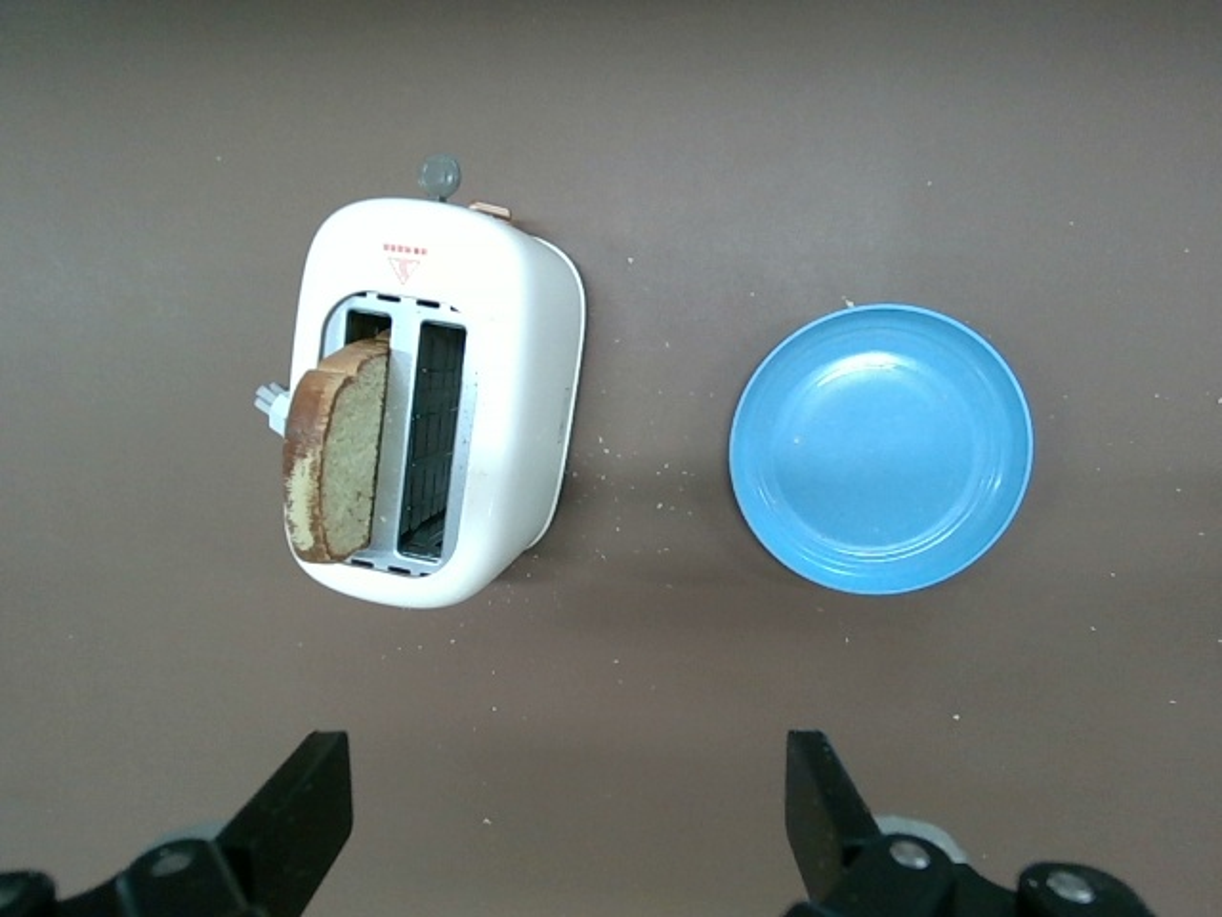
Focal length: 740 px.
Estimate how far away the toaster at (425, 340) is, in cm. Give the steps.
True size: about 24.3 cm
Edges: (382, 601), (455, 162)
Size in the image = sqrt((455 - 382)^2 + (601 - 162)^2) = 445 px
Distance = focal length * true size / size in the image = 740 * 24.3 / 445 = 40.4 cm
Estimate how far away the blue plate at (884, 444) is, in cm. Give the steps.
True size: about 19.7 cm
Edges: (730, 448), (1032, 448)
Size in the image = 1032 - 730 = 302 px
Distance = focal length * true size / size in the image = 740 * 19.7 / 302 = 48.3 cm
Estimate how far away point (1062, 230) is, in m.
0.486
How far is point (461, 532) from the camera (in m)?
0.396
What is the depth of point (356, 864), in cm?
63.4
